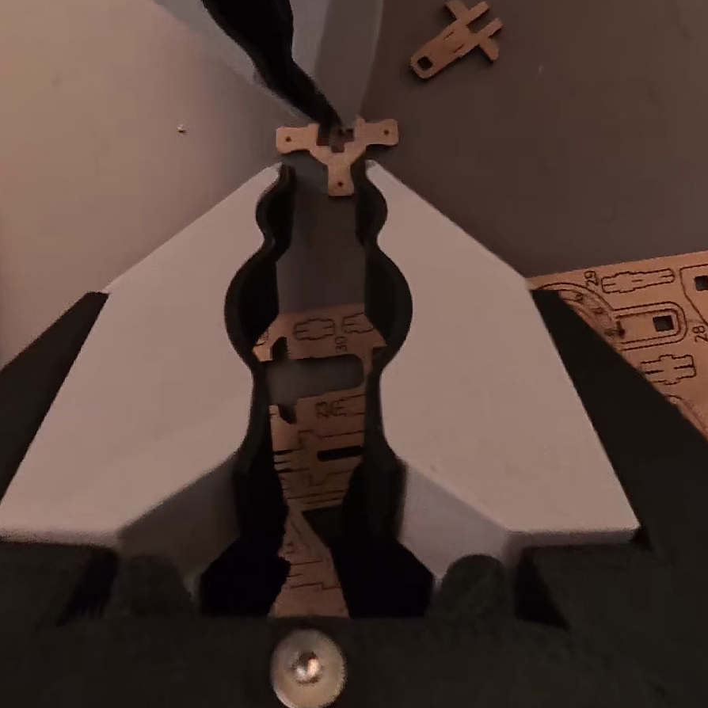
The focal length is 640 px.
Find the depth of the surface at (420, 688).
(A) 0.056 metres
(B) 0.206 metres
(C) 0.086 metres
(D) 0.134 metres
A

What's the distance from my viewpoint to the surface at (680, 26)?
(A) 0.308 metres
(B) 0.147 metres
B

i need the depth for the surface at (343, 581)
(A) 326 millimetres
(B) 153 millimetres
B

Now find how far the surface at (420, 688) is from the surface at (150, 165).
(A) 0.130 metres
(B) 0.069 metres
A

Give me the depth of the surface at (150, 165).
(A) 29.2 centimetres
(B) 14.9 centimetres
B

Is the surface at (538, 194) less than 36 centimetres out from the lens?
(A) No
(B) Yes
B

